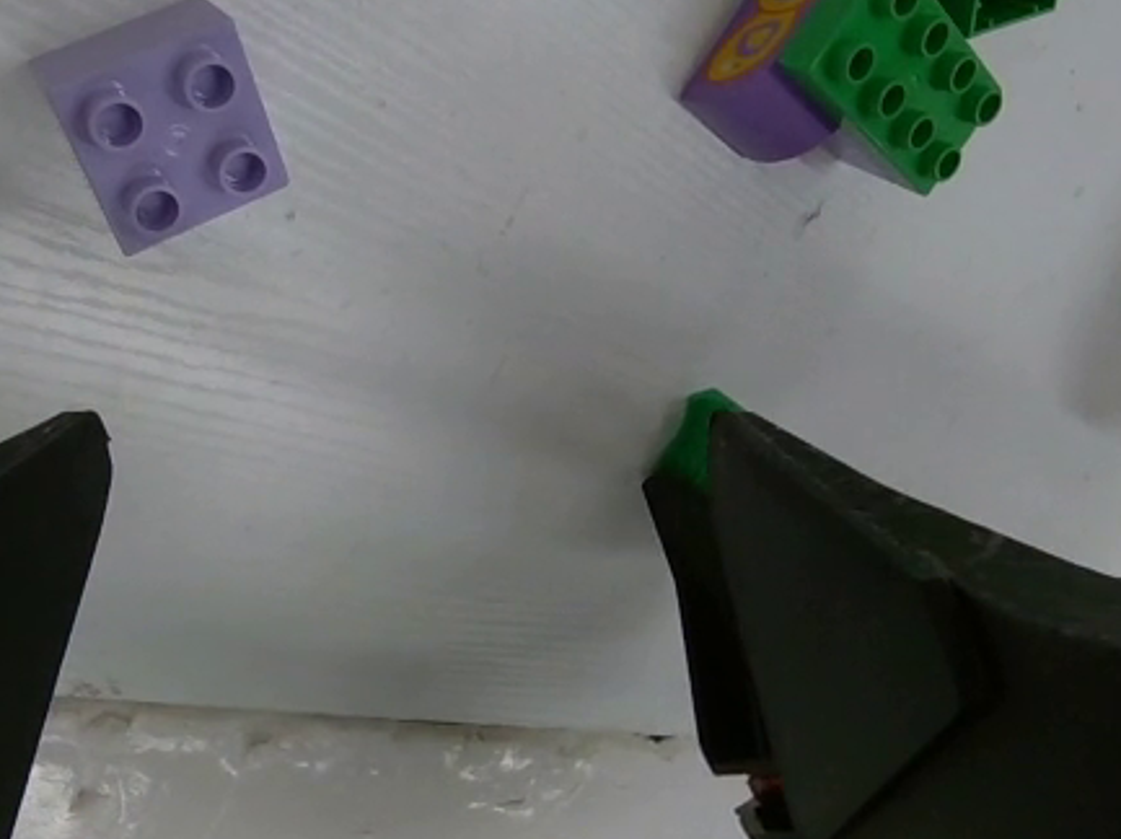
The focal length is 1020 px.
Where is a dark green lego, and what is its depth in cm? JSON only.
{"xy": [682, 462], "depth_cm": 29.2}
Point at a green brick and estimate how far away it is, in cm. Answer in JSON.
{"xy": [878, 50], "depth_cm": 21.8}
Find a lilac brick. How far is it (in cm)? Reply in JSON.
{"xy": [159, 107], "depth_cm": 16.0}
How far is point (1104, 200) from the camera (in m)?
0.345
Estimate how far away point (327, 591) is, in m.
0.255
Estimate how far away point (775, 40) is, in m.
0.220
